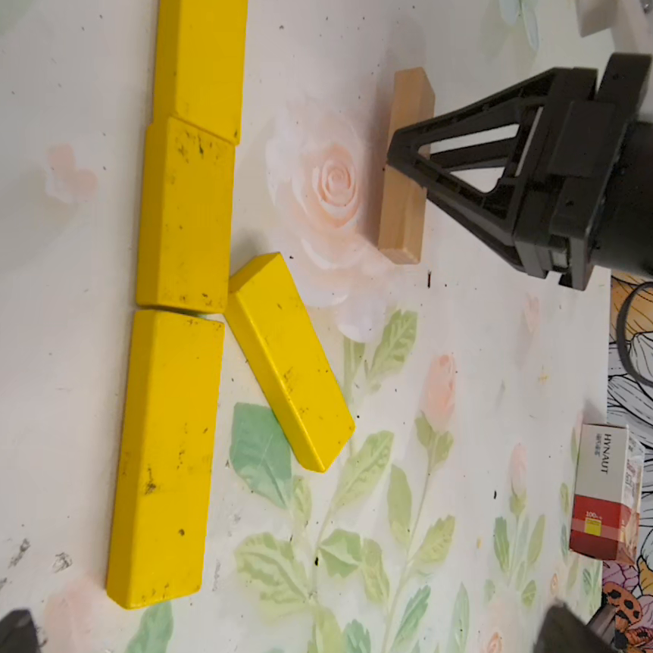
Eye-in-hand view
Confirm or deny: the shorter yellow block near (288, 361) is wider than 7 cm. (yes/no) no
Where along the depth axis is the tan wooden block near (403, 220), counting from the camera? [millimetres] The depth is 263 mm.
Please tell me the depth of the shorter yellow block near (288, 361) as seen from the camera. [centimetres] Around 20.6 cm.
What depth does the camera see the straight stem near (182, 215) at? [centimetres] I'd estimate 17.0 cm.
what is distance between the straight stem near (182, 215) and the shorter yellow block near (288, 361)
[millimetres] It's about 68 mm.
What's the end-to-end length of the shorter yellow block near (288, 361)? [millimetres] Probably 90 mm.
